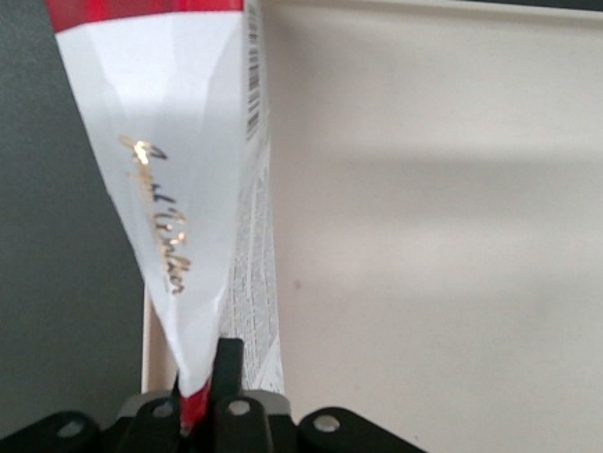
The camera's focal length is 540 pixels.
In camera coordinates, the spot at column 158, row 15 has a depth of 108mm.
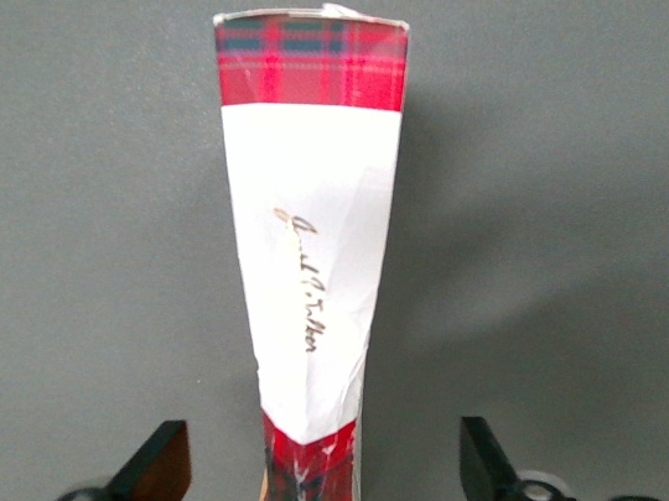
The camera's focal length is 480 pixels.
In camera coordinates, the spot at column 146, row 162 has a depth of 210mm.
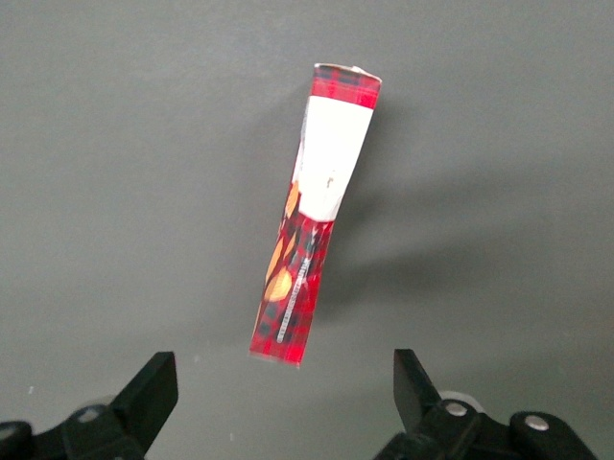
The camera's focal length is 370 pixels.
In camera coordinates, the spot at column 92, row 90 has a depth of 318mm.
